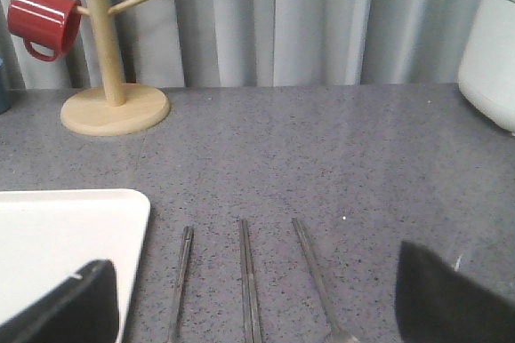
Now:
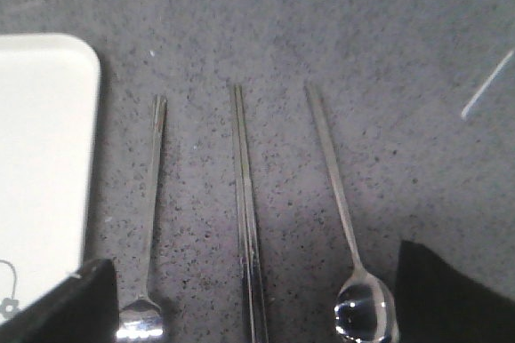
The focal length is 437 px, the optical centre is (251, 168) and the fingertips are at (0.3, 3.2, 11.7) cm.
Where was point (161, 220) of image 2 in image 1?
[185, 303]
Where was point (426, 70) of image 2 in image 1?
[378, 213]
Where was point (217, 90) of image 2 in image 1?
[230, 223]
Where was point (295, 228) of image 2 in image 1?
[287, 308]
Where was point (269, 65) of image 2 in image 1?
[267, 209]
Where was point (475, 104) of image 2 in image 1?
[416, 232]
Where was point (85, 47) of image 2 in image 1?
[141, 195]
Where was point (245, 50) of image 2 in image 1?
[249, 200]
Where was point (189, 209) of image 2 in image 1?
[207, 296]
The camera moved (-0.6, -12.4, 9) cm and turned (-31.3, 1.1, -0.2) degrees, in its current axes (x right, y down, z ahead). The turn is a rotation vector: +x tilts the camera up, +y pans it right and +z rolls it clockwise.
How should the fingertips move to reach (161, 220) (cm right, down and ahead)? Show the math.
Same point in image 1: (185, 303)
Lens distortion: small
With the camera's turn undone = (185, 303) rotated by (31.3, -1.1, 0.2) degrees = (177, 58)
Disparity in y = 58 - 220 = -162 px
Pixels from centre = 58 - 168 = -110 px
Depth = (focal length * move down - pixels from centre * move ahead) / disparity = (437 * (-12.4) - (-110) * 9) / (-162) = (-5418.8 - (-990)) / (-162) = -4428.8 / (-162) = 27.3 cm
Right of the camera = (x - centre x) * depth / focal length = (161 - 251) * 27.3 / 437 = -5.6 cm
Down from the camera = (y - centre y) * depth / focal length = (220 - 168) * 27.3 / 437 = 3.2 cm
From the fingertips = (right, down, depth) - fingertips = (-5.6, 3.2, 27.3) - (0.3, 3.2, 11.7) = (-5.9, 0.0, 15.6) cm
Between the fingers? no
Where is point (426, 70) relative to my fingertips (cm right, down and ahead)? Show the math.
Same point in image 1: (378, 213)
Lens distortion: small
With the camera's turn undone = (378, 213) rotated by (31.3, -1.1, 0.2) degrees = (381, -39)
Disparity in y = -39 - 70 = -109 px
Pixels from centre = -39 - 168 = -207 px
Depth = (focal length * move down - pixels from centre * move ahead) / disparity = (437 * (-12.4) - (-207) * 9) / (-109) = (-5418.8 - (-1863)) / (-109) = -3555.8 / (-109) = 32.6 cm
Right of the camera = (x - centre x) * depth / focal length = (426 - 251) * 32.6 / 437 = 13.1 cm
Down from the camera = (y - centre y) * depth / focal length = (70 - 168) * 32.6 / 437 = -7.3 cm
From the fingertips = (right, down, depth) - fingertips = (13.1, -7.3, 32.6) - (0.3, 3.2, 11.7) = (12.8, -10.5, 20.9) cm
Between the fingers? no
